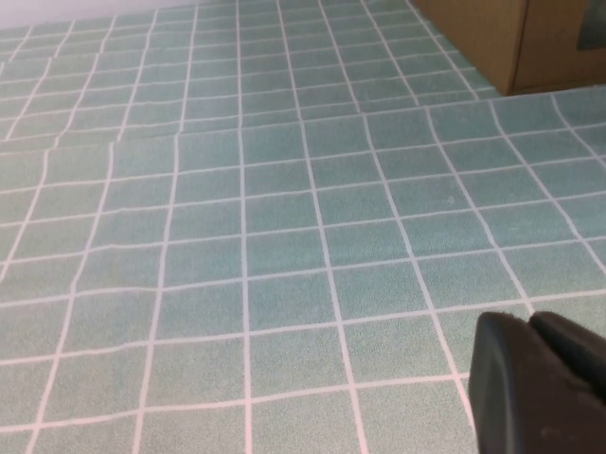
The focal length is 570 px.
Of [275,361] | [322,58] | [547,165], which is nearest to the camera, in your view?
[275,361]

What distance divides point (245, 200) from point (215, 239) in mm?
41

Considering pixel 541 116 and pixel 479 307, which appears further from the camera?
pixel 541 116

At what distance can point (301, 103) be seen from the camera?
472 millimetres

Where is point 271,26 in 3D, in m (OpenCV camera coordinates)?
(-0.035, -0.220, 0.613)

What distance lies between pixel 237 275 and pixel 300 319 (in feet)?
0.163

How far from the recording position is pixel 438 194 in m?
0.363

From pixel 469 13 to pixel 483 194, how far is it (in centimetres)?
20.7

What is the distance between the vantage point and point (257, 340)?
284 mm

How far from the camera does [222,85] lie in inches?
20.05

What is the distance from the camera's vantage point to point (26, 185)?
1.332 feet

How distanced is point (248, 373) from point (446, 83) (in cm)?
31.7

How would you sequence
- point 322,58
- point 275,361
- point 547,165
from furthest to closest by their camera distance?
1. point 322,58
2. point 547,165
3. point 275,361

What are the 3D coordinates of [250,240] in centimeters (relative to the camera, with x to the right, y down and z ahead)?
(-3.2, 0.4, 34.3)

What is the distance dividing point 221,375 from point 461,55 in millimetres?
381

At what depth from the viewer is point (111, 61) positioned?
571mm

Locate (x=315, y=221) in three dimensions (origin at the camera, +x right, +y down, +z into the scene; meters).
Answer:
(0.007, -0.007, 0.351)

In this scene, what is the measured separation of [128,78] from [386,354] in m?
0.388

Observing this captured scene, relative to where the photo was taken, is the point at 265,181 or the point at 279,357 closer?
the point at 279,357

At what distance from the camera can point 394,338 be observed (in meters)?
0.278

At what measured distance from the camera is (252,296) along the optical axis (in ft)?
1.007

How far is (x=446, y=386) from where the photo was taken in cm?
25.5

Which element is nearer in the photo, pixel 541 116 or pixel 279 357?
pixel 279 357
